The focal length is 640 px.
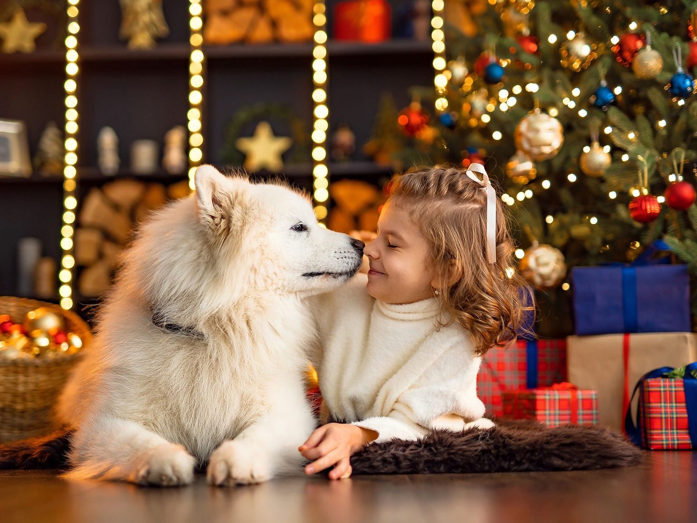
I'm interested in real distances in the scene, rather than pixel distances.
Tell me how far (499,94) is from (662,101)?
0.72m

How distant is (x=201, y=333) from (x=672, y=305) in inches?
67.1

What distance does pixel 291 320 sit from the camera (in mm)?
1621

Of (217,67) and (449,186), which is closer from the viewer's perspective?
(449,186)

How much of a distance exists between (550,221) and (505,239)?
1.00 metres

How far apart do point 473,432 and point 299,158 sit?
3084mm

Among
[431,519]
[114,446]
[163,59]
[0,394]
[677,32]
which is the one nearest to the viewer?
[431,519]

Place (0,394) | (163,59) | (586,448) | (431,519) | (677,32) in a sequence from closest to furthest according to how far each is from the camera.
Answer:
(431,519) → (586,448) → (0,394) → (677,32) → (163,59)

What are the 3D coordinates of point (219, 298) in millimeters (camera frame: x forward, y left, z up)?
(1502, 304, -87)

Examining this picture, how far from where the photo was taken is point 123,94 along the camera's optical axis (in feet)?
15.5

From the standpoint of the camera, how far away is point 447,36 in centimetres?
391

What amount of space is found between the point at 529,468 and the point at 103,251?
11.7 ft

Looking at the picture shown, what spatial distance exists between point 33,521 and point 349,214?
3.40m

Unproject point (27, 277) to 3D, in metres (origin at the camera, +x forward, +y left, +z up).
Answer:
(4.33, 2.18, -0.11)

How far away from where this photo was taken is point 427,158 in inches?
133

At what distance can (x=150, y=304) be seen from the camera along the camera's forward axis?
4.95 feet

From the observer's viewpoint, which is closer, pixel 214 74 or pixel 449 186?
pixel 449 186

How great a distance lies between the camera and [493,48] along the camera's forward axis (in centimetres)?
296

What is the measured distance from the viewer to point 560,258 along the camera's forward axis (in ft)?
8.44

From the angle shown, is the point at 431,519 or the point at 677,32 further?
the point at 677,32

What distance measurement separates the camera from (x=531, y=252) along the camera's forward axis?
101 inches

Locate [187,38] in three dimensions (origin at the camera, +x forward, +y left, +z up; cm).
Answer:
(464, 117, 163)

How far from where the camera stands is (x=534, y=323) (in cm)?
262
